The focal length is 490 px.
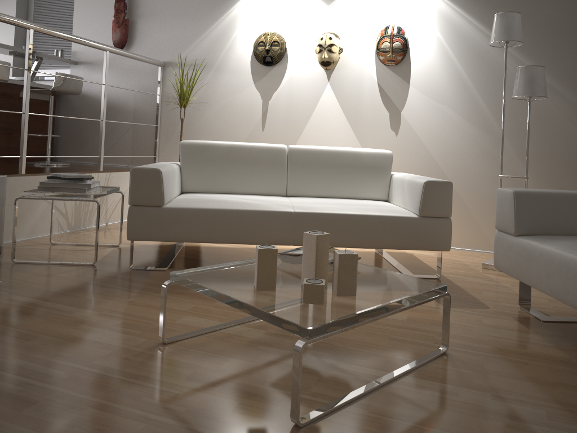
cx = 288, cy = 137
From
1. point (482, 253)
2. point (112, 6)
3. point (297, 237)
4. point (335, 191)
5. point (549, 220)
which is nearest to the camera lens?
point (549, 220)

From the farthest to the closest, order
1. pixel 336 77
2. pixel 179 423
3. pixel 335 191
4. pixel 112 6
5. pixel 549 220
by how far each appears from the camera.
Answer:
pixel 112 6, pixel 336 77, pixel 335 191, pixel 549 220, pixel 179 423

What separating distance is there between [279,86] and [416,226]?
6.80 ft

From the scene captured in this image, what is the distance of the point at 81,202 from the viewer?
12.7 ft

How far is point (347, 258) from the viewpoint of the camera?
1596 mm

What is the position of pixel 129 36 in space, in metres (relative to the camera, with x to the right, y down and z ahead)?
(-1.60, -1.02, 4.99)

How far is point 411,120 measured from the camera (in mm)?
3967

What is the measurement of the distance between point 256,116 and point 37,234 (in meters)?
1.98

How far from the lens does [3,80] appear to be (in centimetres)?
396

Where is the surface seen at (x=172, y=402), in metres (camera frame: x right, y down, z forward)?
(-0.32, 0.74, 1.37)

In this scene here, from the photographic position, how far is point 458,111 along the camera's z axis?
384cm

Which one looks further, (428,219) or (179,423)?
(428,219)

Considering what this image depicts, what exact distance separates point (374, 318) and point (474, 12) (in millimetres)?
3022

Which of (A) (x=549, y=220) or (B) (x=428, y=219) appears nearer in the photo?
(A) (x=549, y=220)

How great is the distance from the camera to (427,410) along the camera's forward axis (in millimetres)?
1395

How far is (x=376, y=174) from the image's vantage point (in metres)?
3.34

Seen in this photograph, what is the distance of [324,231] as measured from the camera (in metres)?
2.68

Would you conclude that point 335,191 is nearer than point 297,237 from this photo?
No

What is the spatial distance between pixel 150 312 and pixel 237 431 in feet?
3.12

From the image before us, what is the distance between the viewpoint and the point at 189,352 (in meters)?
1.70

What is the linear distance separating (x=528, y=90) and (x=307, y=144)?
1822mm

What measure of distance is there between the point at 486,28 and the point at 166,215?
2.76 meters

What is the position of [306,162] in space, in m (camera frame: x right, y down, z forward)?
(0.12, 0.17, 3.33)
